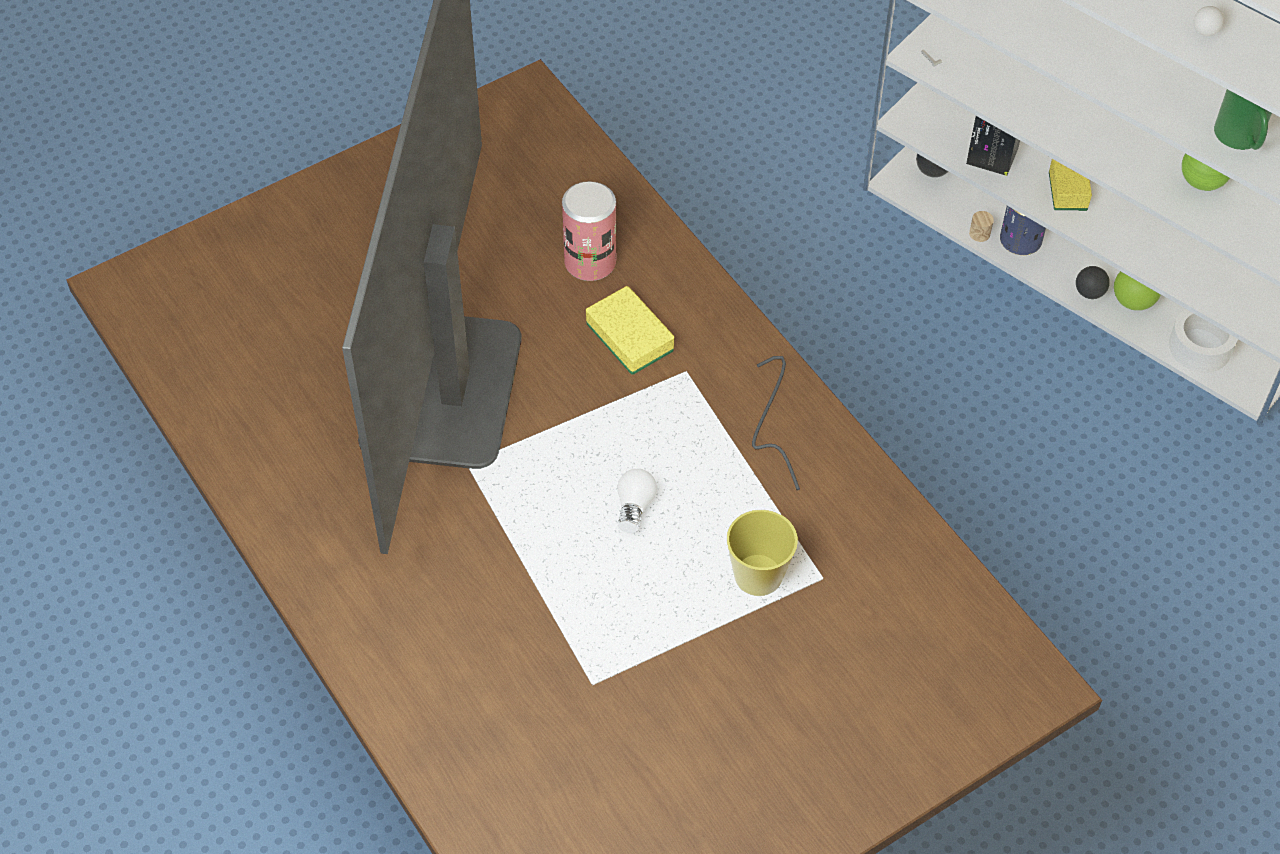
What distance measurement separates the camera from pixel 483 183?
8.994ft

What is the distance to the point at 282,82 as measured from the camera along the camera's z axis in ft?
12.65

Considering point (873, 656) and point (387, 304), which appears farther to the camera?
point (873, 656)

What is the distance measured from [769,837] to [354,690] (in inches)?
19.15

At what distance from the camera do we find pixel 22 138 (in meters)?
3.77

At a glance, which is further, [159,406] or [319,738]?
[319,738]

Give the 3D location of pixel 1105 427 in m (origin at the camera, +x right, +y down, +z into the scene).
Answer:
(0.763, 0.001, 3.422)

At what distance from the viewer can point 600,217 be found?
2.55 metres

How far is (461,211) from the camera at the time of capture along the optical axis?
2.53 metres

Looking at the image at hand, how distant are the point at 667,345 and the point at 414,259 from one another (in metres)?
0.42

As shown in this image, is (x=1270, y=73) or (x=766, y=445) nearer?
(x=766, y=445)

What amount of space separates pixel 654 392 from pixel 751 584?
31.1 centimetres

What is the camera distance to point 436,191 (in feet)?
7.69

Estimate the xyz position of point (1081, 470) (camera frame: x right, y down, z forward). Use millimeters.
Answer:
(713, 70, 3373)

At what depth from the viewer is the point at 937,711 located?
2305 millimetres

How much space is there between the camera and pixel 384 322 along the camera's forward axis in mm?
2127

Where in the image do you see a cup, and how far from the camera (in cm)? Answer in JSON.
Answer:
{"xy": [760, 550], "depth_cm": 240.5}

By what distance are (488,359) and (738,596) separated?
44.4 centimetres
